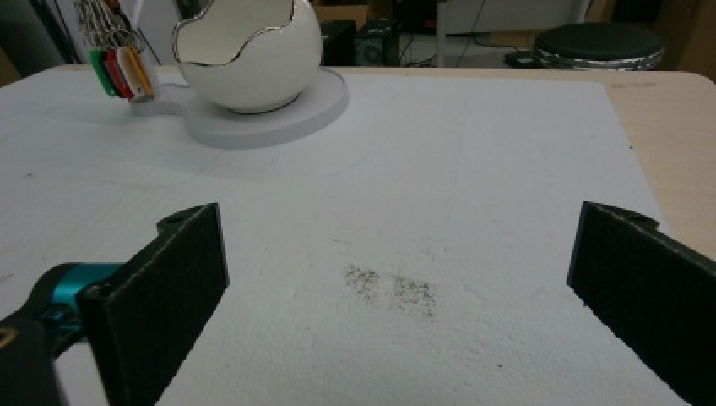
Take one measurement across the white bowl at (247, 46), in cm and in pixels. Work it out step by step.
Physical span ~ 12.8 cm
Edge pixels: (176, 56), (320, 56)
Apparent span = 320 - 176 = 144 px
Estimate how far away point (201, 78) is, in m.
0.30
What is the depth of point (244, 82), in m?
0.30
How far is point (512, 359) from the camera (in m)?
0.16
